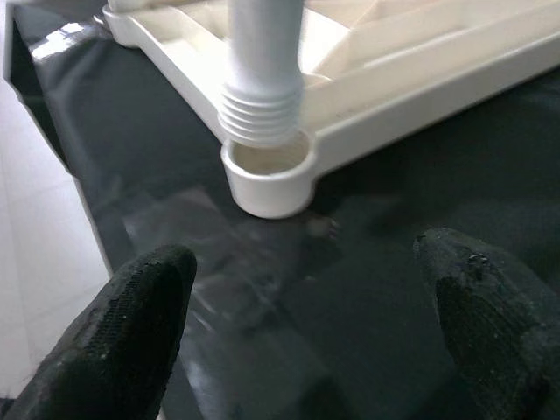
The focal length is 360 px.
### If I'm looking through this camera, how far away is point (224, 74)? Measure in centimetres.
15.3cm

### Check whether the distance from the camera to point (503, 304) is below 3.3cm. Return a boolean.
False

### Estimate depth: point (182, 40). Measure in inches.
13.4in

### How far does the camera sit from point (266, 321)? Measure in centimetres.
16.8cm

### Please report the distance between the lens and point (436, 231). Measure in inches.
3.6in

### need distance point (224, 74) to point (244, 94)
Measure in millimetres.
13mm

